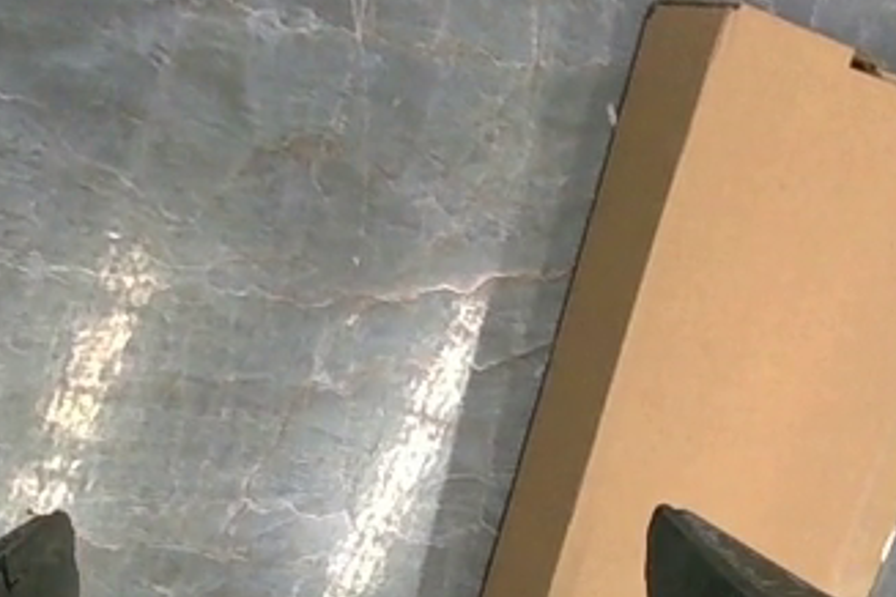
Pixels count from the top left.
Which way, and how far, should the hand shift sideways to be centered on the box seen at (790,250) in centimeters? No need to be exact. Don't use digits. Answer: Right eleven centimetres.
